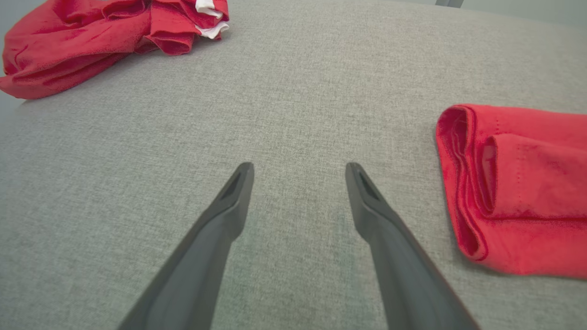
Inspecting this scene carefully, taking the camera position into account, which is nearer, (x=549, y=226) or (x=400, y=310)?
(x=400, y=310)

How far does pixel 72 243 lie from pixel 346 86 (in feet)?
0.677

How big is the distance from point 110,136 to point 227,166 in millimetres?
95

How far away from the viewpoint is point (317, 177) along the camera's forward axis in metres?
0.140

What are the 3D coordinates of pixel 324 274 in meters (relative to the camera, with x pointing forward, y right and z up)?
(0.114, 0.015, -0.053)

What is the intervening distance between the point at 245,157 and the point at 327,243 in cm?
7.2

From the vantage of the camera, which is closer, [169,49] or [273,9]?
[169,49]

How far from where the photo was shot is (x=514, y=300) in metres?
0.104

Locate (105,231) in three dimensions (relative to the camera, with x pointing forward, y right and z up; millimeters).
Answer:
(127, -105, -37)

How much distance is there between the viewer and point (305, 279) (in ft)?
0.370

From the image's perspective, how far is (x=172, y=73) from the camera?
0.201m

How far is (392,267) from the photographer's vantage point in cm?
6.7

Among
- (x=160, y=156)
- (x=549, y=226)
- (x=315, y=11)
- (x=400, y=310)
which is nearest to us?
(x=400, y=310)

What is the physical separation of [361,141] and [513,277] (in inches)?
4.09

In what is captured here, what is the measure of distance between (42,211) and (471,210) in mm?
244

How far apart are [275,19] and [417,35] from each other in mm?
157

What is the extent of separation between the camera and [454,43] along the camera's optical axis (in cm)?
22.3

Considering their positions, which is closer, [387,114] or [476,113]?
[476,113]

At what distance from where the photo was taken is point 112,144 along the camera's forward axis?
159mm

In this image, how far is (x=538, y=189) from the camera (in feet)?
0.347

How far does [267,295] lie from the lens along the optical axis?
11.0cm

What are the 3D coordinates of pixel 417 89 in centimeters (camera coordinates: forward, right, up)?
(18.1, 9.9, 6.0)

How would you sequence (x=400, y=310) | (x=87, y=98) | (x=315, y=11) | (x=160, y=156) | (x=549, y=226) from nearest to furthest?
(x=400, y=310)
(x=549, y=226)
(x=160, y=156)
(x=87, y=98)
(x=315, y=11)
